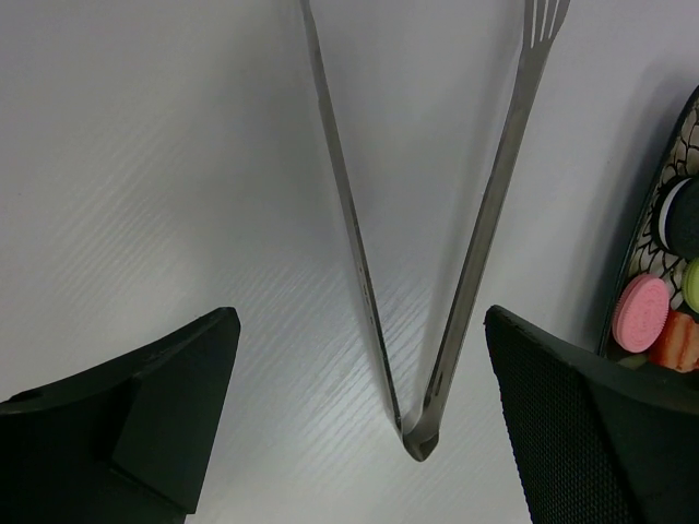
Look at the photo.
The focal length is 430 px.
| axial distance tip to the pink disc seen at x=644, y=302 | 2.1 inches. |
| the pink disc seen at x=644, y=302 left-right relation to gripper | Right. |
